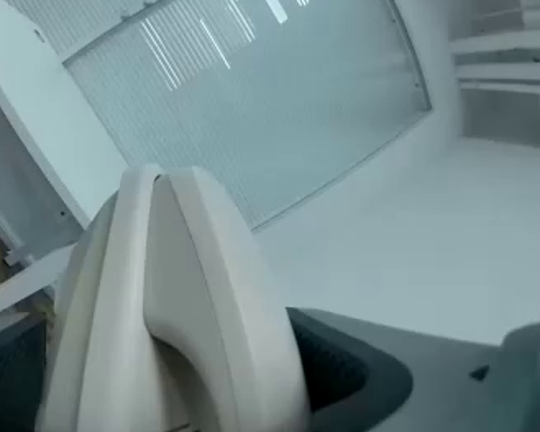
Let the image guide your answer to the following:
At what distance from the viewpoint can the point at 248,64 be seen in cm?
96.9

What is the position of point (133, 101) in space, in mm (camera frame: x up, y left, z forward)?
(472, 520, 824)

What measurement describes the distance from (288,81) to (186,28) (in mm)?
498

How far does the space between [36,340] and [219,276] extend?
7.9 cm

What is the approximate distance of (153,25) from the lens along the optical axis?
75.4 centimetres

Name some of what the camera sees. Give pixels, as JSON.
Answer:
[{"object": "telephone", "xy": [174, 398]}]

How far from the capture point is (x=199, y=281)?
0.249 feet

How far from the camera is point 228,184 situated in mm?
1106

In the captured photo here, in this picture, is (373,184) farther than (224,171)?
Yes

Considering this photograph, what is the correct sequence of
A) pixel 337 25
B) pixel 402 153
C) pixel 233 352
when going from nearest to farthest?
pixel 233 352 → pixel 337 25 → pixel 402 153

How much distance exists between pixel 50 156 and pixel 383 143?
1.503 m

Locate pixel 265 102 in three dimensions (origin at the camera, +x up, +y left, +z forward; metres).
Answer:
(0.492, 0.000, 1.051)

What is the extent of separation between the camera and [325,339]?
0.083 m

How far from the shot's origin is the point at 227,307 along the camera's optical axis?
0.073 m

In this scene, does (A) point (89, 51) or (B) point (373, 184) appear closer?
(A) point (89, 51)

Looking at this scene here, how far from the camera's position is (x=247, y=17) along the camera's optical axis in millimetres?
898

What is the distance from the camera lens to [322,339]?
0.084m

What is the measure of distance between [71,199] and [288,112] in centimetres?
98.6
